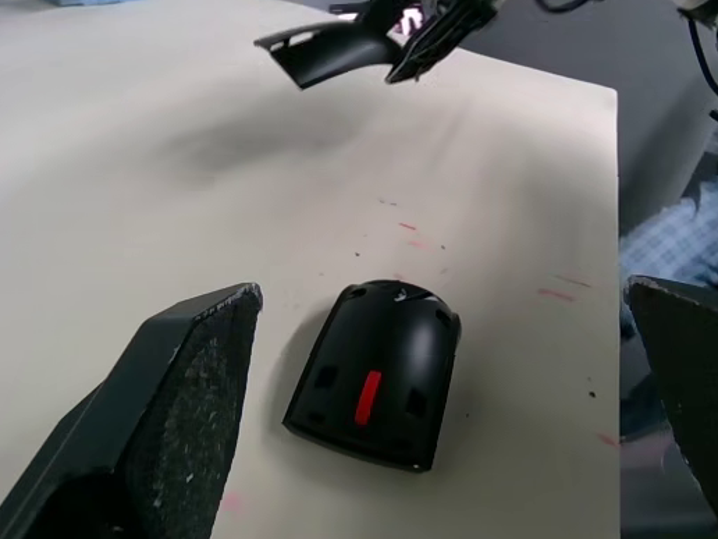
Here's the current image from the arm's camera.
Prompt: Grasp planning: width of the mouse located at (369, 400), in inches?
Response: 2.2 in.

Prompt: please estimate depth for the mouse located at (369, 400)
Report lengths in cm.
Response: 20.2 cm.

